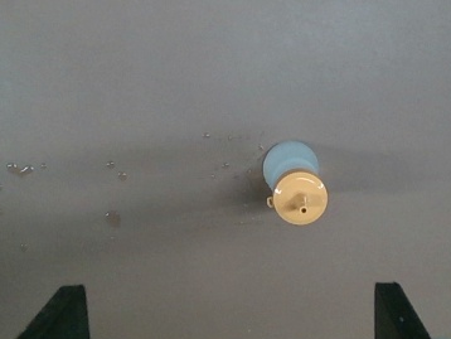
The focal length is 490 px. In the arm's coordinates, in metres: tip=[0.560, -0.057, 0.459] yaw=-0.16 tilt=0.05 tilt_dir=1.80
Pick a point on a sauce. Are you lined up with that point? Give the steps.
Sauce: at (296, 188)
Where the gripper would land: (260, 133)
Gap right in the picture ≈ 0.037 m
Gap up in the picture ≈ -0.035 m
Picture right, in the arm's axes = (cos(yaw), sin(yaw)) = (cos(-0.16), sin(-0.16)) = (0.987, -0.159)
Picture up, in the arm's axes = (-sin(yaw), cos(yaw)) = (0.159, 0.987)
Move = gap right * picture right + gap up * picture up = 0.037 * (0.987, -0.159) + (-0.035) * (0.159, 0.987) = (0.031, -0.040) m
New position = tip + move = (0.560, -0.057) + (0.031, -0.040) = (0.591, -0.097) m
Length of the move = sqrt(0.031^2 + (-0.040)^2) = 0.051 m
Lined up (within 0.02 m)? 0.051 >= 0.02, so no
